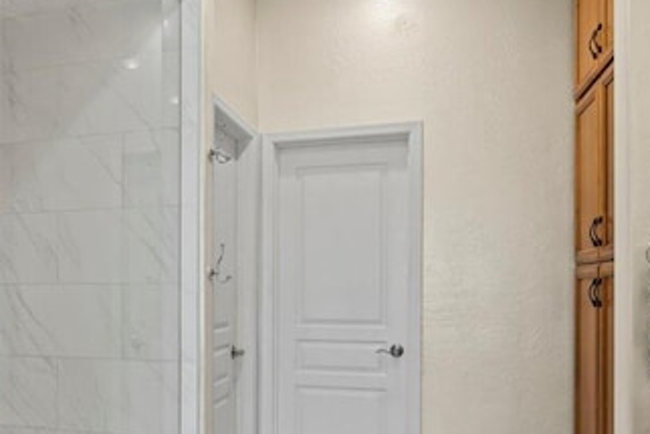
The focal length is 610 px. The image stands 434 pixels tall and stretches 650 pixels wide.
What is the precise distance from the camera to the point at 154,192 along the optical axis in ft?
7.27

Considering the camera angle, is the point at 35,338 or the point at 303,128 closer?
the point at 35,338

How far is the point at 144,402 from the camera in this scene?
210cm

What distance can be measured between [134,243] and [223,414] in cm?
122

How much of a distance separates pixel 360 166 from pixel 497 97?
0.74 metres

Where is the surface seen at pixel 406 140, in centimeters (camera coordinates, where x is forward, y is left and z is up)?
(330, -41, 39)

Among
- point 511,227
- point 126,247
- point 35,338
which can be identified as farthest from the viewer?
point 511,227

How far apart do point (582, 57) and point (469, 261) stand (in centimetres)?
104

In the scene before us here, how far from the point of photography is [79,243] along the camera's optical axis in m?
1.90

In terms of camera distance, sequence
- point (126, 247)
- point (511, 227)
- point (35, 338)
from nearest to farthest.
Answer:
point (35, 338) < point (126, 247) < point (511, 227)

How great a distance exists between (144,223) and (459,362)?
1.75 metres

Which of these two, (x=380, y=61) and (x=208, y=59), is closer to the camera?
(x=208, y=59)

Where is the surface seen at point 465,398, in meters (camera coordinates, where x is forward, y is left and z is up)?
(3.08, -0.67, -0.90)

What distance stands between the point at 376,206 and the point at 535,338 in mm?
1002

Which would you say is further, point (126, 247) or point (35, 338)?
point (126, 247)

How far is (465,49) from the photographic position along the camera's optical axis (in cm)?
324

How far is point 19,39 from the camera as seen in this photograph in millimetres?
1669

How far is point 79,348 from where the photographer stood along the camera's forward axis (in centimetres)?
186

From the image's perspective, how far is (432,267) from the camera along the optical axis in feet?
10.4

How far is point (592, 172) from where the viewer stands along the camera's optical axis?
9.10 ft

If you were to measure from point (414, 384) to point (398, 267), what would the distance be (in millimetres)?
598

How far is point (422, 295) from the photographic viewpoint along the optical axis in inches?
124

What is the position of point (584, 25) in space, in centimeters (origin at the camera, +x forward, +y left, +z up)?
(297, -113, 84)
